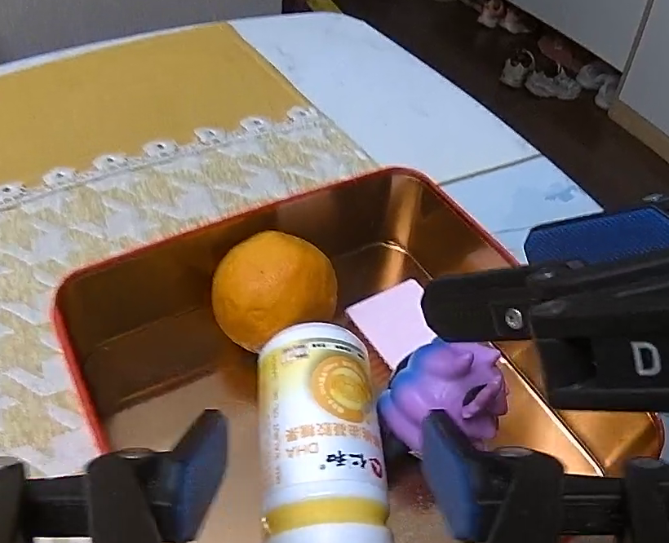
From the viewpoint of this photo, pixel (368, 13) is 2359 millimeters away.
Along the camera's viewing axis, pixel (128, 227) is 343 millimeters out.
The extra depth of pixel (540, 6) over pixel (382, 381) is 1813 millimeters.
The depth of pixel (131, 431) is 254 millimeters.
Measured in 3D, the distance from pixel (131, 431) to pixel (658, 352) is 225 millimeters.
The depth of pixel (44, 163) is 374 millimeters.
